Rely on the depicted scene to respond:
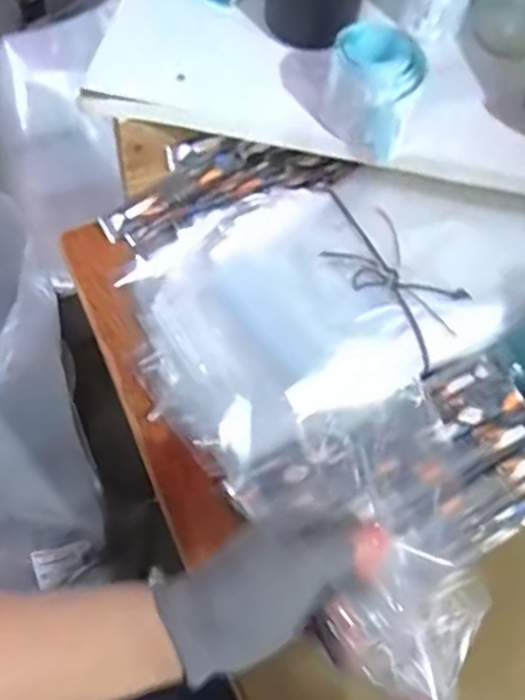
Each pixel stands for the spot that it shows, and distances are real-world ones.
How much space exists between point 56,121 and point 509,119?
2.134ft

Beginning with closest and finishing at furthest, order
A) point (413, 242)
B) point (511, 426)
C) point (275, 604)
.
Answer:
1. point (275, 604)
2. point (511, 426)
3. point (413, 242)

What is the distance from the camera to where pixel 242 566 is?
322 millimetres

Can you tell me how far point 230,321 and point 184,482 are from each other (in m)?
0.140

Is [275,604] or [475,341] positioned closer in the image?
[275,604]

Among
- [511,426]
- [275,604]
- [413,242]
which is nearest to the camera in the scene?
[275,604]

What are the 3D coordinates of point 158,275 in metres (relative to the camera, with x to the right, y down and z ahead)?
(-0.097, -0.064, 0.619)

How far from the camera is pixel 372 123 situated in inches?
21.39

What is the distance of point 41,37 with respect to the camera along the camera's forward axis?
3.584 feet

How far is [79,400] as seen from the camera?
1.198 meters

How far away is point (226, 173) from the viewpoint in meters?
0.657

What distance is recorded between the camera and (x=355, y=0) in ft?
2.026

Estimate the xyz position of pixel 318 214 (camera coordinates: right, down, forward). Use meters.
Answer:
(0.046, -0.113, 0.615)

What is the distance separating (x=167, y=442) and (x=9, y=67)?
0.792 metres

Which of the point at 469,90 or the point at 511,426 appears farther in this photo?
the point at 469,90

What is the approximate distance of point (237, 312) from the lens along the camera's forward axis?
57.3cm

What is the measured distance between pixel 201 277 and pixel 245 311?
4.9 cm

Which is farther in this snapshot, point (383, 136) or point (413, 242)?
point (413, 242)

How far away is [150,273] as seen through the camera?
0.620 m

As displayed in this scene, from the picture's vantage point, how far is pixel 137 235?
646 mm

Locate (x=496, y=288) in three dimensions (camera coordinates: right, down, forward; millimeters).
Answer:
(198, -47, 606)

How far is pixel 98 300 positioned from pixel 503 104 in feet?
1.216

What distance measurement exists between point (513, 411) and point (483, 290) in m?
0.114
